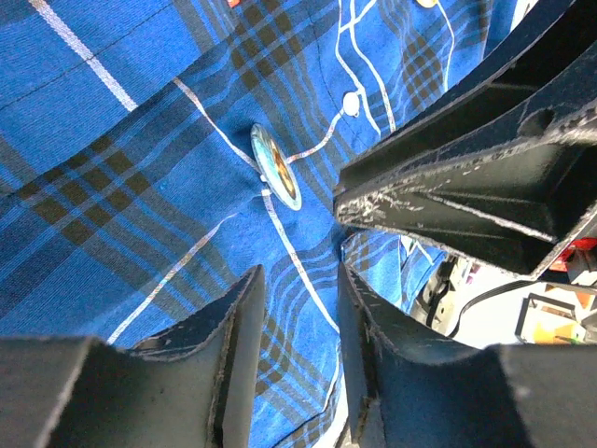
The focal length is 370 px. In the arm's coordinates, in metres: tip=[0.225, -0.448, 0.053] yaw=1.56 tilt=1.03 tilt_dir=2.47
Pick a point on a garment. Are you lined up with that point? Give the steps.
Garment: pixel (137, 209)
Going straight down, the gripper lands at: (245, 259)
Error right in the picture ≈ -0.048 m
Error up in the picture ≈ 0.027 m
Picture right, in the arm's axes = (cos(yaw), sin(yaw)) = (cos(1.56), sin(1.56)) = (0.011, 1.000)
Picture up, in the arm's axes = (-sin(yaw), cos(yaw)) = (-1.000, 0.011)
Move = error right × picture right + error up × picture up = -0.048 × (0.011, 1.000) + 0.027 × (-1.000, 0.011) = (-0.028, -0.048) m
Target = tip + move = (0.225, -0.448) + (-0.028, -0.048) = (0.197, -0.496) m
Length of the move = √((-0.028)² + (-0.048)²) = 0.056 m
Lined up (within 0.02 m)? 0.056 ≥ 0.02, so no
